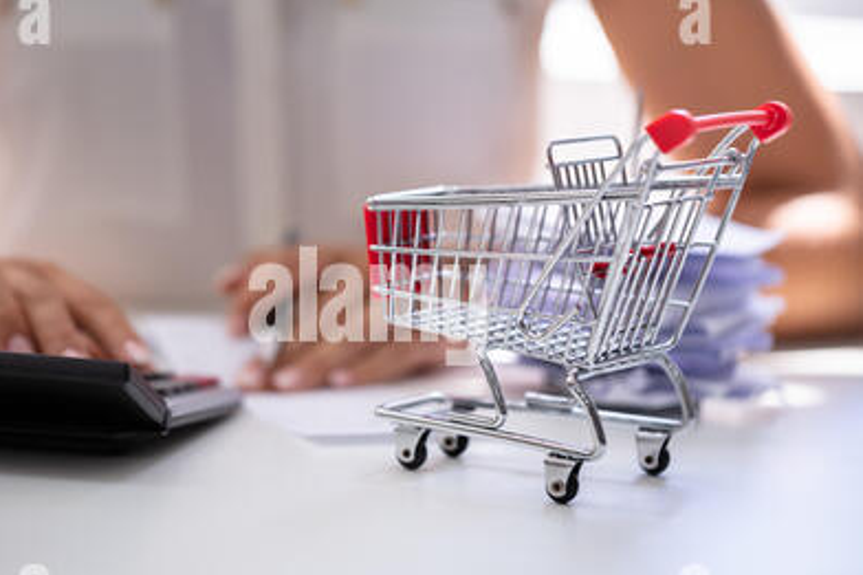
How far apart, point to point, are the red shopping cart handle at 690,124 and the stack of paper at 714,324?
Options: 36.1 cm | 15.1 cm | 23.3 cm
=> 15.1 cm
Can you tell me whether the red shopping cart handle at 690,124 or the shopping cart base at 503,410 is closer to the camera?
Options: the red shopping cart handle | the shopping cart base
=> the red shopping cart handle
